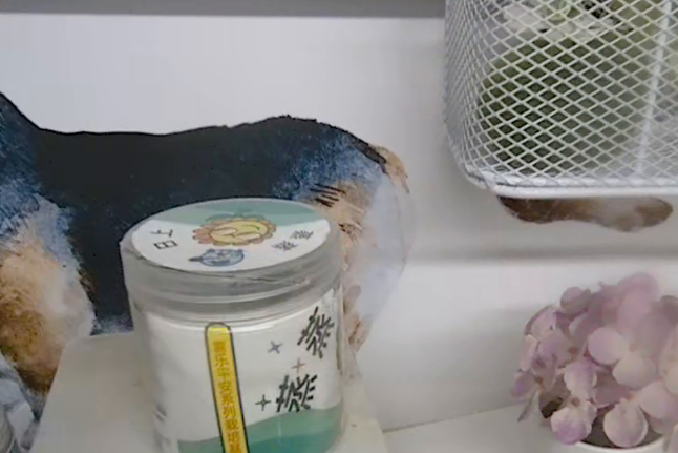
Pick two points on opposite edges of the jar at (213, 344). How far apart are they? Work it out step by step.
Physical size ≈ 7.4 cm
Edges: (141, 352), (341, 332)
Size in pixels = sqrt((341 - 141)^2 + (352 - 332)^2) = 201 px
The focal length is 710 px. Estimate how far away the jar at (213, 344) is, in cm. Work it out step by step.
Depth = focal length * physical size / size in pixels = 710 * 7.4 / 201 = 26.1 cm
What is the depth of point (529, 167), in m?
0.296
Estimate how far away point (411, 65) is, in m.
0.389
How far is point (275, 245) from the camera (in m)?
0.263
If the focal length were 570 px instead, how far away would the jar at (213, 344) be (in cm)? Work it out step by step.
Depth = focal length * physical size / size in pixels = 570 * 7.4 / 201 = 21.0 cm
